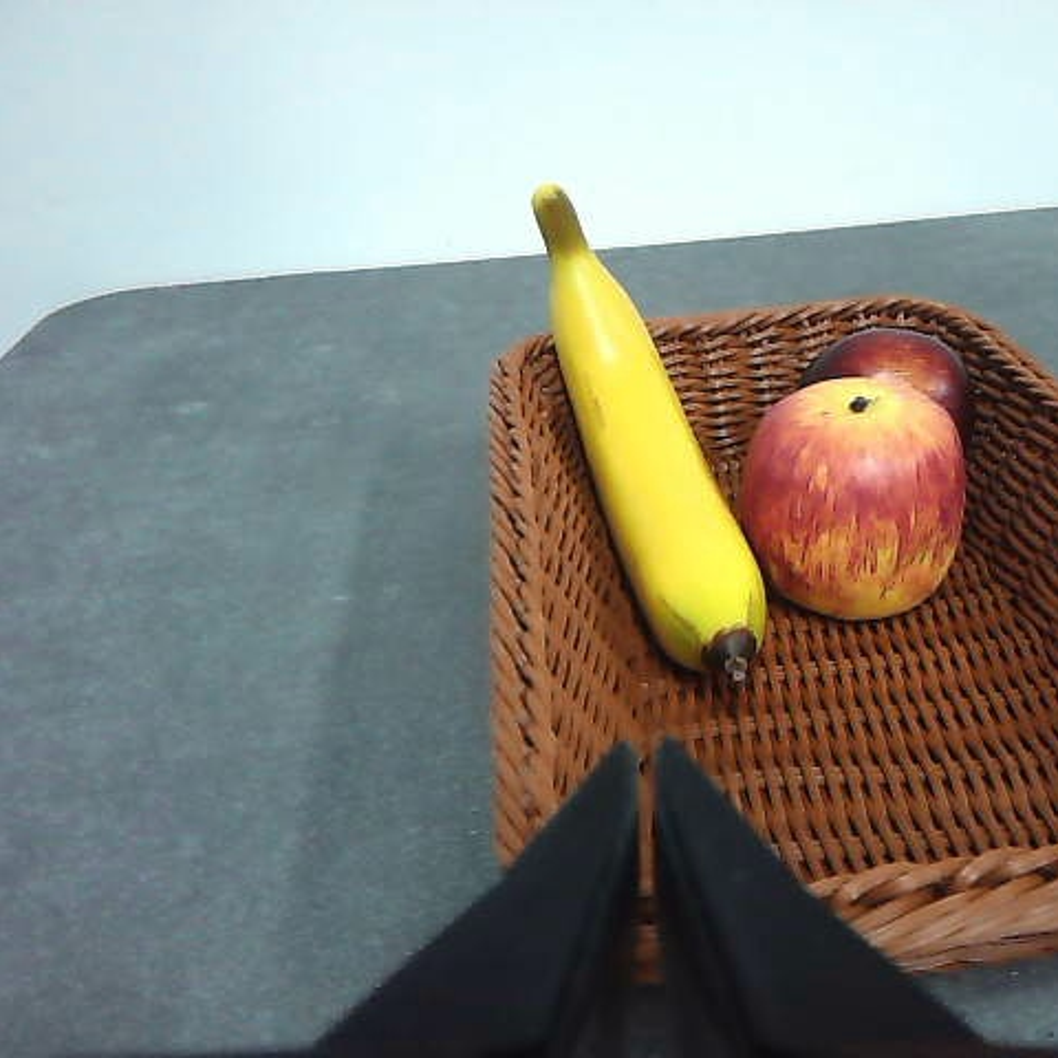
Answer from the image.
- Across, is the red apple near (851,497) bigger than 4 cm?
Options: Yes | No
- Yes
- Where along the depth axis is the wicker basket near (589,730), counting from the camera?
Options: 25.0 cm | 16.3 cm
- 25.0 cm
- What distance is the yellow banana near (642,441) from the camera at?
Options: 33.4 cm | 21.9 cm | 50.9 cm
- 33.4 cm
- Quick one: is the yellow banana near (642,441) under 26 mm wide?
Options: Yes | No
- No
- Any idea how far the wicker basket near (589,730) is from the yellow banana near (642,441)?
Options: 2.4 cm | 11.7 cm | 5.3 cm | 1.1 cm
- 11.7 cm
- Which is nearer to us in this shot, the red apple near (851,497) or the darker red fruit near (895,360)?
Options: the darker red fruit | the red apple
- the red apple
